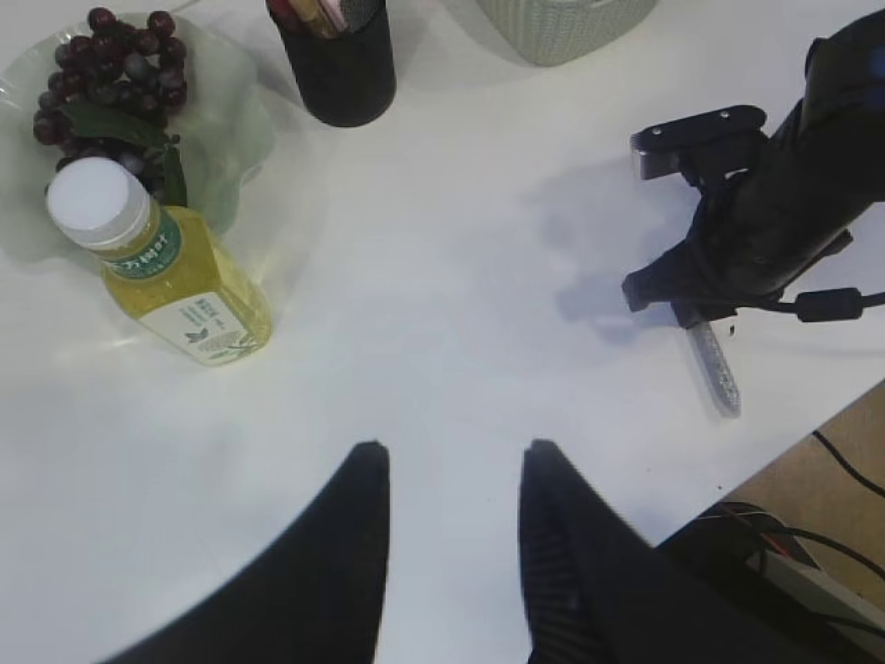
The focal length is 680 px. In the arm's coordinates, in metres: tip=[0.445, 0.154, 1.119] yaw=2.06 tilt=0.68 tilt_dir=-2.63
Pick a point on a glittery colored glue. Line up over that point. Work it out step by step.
Glittery colored glue: at (718, 368)
Where the gripper would land: (456, 517)
Gap right in the picture ~ 0.185 m
Gap up in the picture ~ 0.102 m
Picture right, in the arm's axes = (cos(yaw), sin(yaw)) = (cos(2.06), sin(2.06)) = (-0.470, 0.883)
Picture up, in the arm's axes = (-sin(yaw), cos(yaw)) = (-0.883, -0.470)
Move = gap right * picture right + gap up * picture up = 0.185 * (-0.470, 0.883) + 0.102 * (-0.883, -0.470) = (-0.177, 0.115) m
New position = tip + move = (0.445, 0.154) + (-0.177, 0.115) = (0.268, 0.269) m
Length of the move = sqrt((-0.177)**2 + 0.115**2) = 0.211 m
Lined up already (within 0.02 m)? 0.211 >= 0.02, so no
